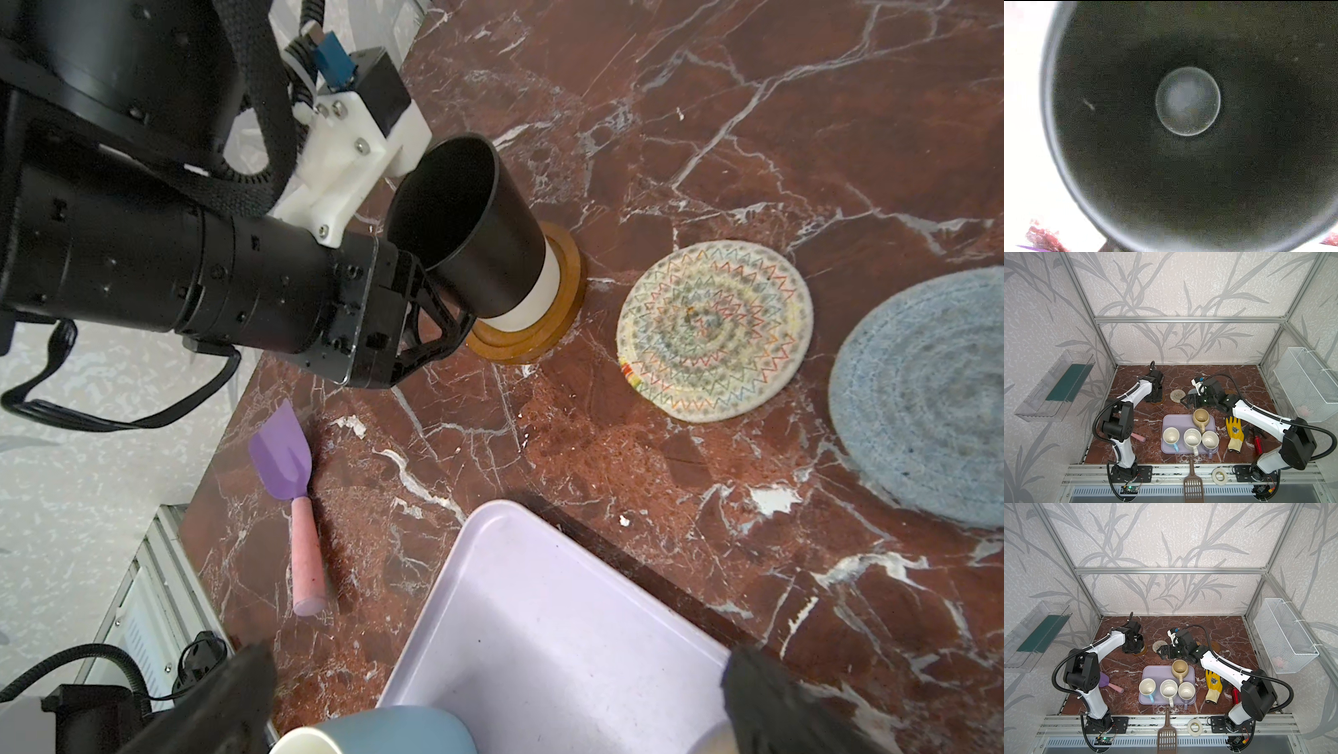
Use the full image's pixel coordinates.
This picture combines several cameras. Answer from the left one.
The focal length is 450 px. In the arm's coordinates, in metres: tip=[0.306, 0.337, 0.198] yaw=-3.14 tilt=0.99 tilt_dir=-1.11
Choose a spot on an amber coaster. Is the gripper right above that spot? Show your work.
Amber coaster: at (550, 322)
Spot straight below the gripper: (679, 624)
Gap right in the picture ≈ -0.059 m
Gap up in the picture ≈ 0.183 m
Picture right, in the arm's axes = (cos(yaw), sin(yaw)) = (cos(-3.14), sin(-3.14)) = (-1.000, -0.002)
Picture up, in the arm's axes = (-sin(yaw), cos(yaw)) = (0.002, -1.000)
Move = gap right · picture right + gap up · picture up = -0.059 · (-1.000, -0.002) + 0.183 · (0.002, -1.000) = (0.059, -0.183) m
New position = tip + move = (0.306, 0.337) + (0.059, -0.183) = (0.365, 0.154) m
Length of the move = √(0.059² + (-0.183)²) = 0.192 m
Lined up (within 0.02 m)? 0.192 ≥ 0.02, so no
